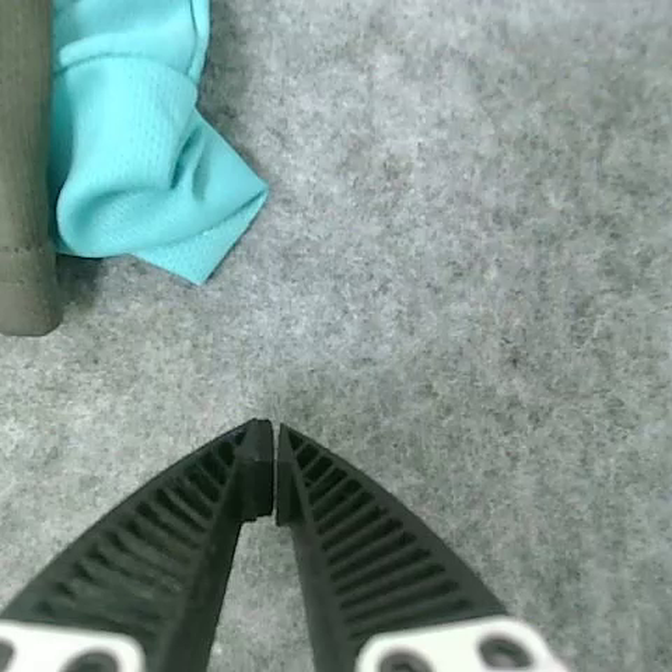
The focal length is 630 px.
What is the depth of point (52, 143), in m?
0.122
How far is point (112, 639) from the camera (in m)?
0.069
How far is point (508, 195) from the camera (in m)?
0.142
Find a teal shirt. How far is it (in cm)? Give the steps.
Pixel: (142, 168)
Opposite edges: (48, 142), (226, 142)
Size in pixels = 226 - 48 = 178 px
Actual size: about 3.4 cm
Depth = focal length * actual size / size in pixels = 630 * 3.4 / 178 = 12.0 cm
